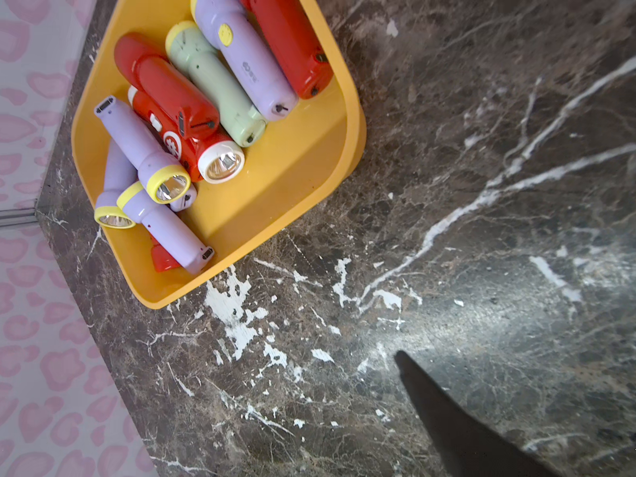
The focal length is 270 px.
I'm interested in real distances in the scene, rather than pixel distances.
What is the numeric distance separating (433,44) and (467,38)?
0.02 meters

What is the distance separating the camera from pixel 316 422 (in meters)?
0.28

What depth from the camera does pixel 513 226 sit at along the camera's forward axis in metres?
0.21

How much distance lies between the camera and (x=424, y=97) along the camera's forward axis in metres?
0.23

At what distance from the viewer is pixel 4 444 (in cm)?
47.2

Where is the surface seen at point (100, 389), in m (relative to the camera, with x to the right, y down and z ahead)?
(-0.518, 0.335, 0.611)

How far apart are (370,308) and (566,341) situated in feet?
0.46

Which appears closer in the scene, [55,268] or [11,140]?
[11,140]

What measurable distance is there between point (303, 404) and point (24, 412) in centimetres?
63.6

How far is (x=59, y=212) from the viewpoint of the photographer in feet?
1.81

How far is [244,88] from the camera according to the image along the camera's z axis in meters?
0.23

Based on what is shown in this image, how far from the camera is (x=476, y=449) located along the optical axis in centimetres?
6.2

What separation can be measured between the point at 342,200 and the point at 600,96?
188 mm

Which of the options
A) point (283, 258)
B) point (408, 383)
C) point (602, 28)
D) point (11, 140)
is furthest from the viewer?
point (11, 140)

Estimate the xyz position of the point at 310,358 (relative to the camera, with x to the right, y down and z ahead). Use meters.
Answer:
(-0.009, 0.115, 0.277)

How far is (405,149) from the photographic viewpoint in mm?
238

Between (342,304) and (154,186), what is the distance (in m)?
0.22

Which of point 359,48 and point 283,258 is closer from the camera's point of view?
point 359,48

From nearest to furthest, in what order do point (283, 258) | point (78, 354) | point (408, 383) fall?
point (408, 383) → point (283, 258) → point (78, 354)

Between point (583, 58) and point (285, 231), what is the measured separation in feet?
0.84

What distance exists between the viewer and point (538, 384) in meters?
0.21

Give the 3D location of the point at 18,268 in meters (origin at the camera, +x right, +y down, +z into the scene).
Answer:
(-0.682, 0.063, 0.569)

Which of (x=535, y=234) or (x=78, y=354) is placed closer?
(x=535, y=234)
